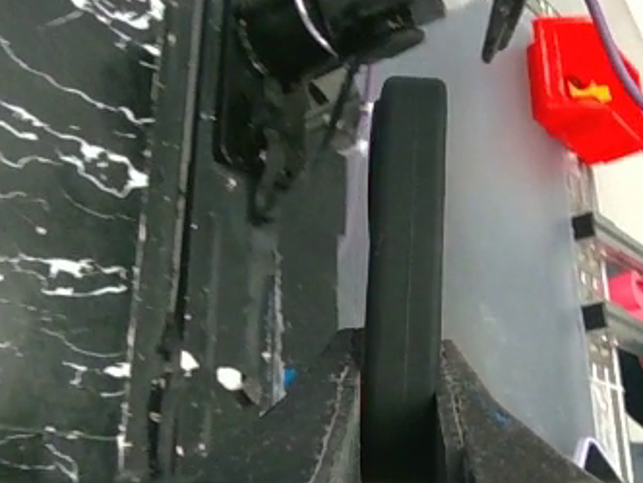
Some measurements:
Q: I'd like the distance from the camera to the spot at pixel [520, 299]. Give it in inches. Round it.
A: 28 inches.
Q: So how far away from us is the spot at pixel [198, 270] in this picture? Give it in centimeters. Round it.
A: 44 centimeters.
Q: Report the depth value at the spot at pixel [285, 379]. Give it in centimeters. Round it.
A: 46 centimeters.
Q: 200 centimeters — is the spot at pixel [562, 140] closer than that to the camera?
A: Yes.
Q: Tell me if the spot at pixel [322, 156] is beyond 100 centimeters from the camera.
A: No.
